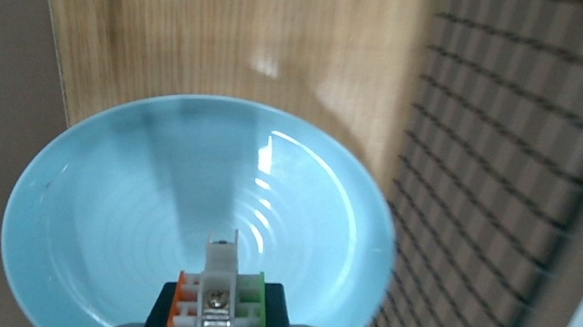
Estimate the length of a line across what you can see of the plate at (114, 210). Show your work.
Physical span ≈ 17.2 cm
Opposite edges: (3, 223), (390, 222)
Span in pixels = √((390 − 3)² + (223 − 222)²) = 387 px
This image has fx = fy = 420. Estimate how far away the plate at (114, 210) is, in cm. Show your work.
Distance from the camera = focal length × physical span / span in pixels = 420 × 17.2 / 387 = 18.7 cm
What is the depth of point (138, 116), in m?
0.17
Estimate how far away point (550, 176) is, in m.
0.12
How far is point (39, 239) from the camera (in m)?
0.20
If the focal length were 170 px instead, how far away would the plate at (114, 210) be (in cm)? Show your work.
Distance from the camera = focal length × physical span / span in pixels = 170 × 17.2 / 387 = 7.6 cm
